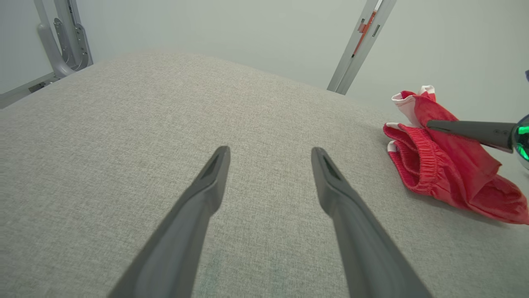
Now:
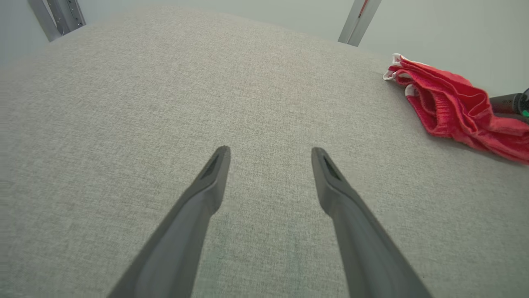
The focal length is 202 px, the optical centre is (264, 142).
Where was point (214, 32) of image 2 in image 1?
[210, 82]
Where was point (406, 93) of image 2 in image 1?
[389, 149]
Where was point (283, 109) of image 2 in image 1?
[269, 166]
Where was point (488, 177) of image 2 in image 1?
[466, 239]
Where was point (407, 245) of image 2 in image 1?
out of view
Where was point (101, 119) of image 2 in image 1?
[91, 176]
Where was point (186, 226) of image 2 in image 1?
on the gripper
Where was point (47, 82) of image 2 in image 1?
[43, 132]
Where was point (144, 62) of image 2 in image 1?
[139, 114]
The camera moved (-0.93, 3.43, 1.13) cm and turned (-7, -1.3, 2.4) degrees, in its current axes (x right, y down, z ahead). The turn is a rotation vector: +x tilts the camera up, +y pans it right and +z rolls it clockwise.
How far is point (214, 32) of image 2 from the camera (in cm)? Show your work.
In image 1: (210, 82)
Lens distortion: small
Without the rotation = (210, 82) rotated by (7, 1.3, -2.4) degrees = (210, 57)
Shift in y = 57 − 32 = 25 px
Pixels from centre = 57 − 142 = -85 px
Depth = (focal length × move down − pixels from centre × move ahead) / shift = (202 × 3.43 − (-85) × 1.13) / 25 = (692.86 − (-96.05)) / 25 = 788.91 / 25 = 31.6 cm
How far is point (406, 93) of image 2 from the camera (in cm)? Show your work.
In image 1: (389, 149)
Lens distortion: small
Without the rotation = (389, 149) rotated by (7, 1.3, -2.4) degrees = (396, 119)
Shift in y = 119 − 93 = 26 px
Pixels from centre = 119 − 142 = -23 px
Depth = (focal length × move down − pixels from centre × move ahead) / shift = (202 × 3.43 − (-23) × 1.13) / 26 = (692.86 − (-25.99)) / 26 = 718.85 / 26 = 27.6 cm
